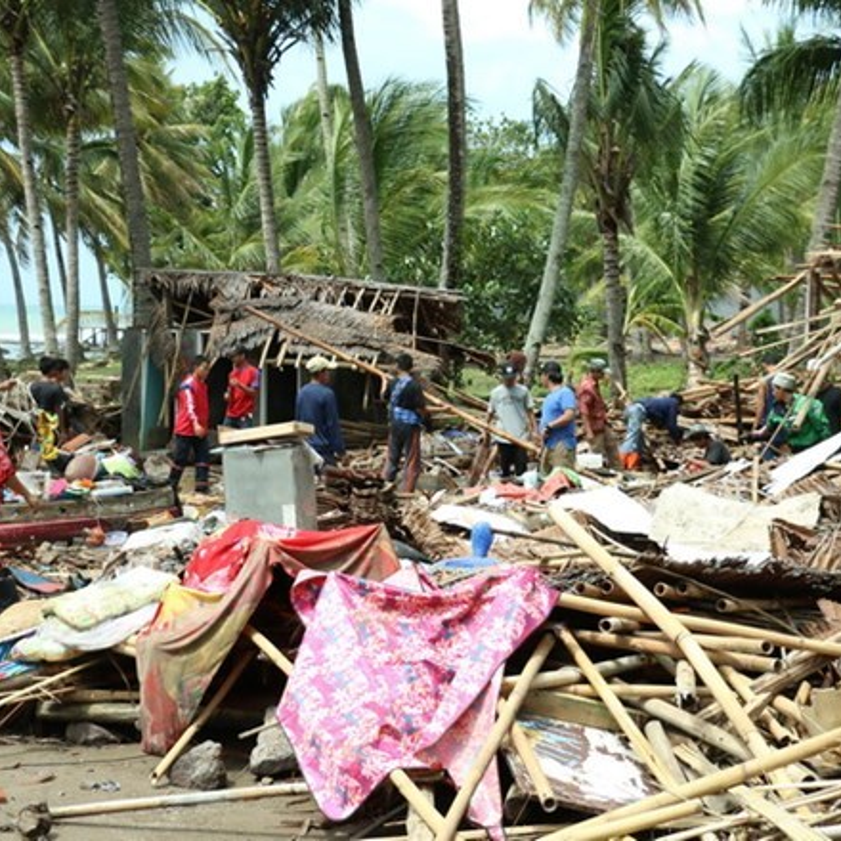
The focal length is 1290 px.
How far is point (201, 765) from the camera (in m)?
5.869
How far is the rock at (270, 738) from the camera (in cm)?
584.0
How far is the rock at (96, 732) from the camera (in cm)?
655.1
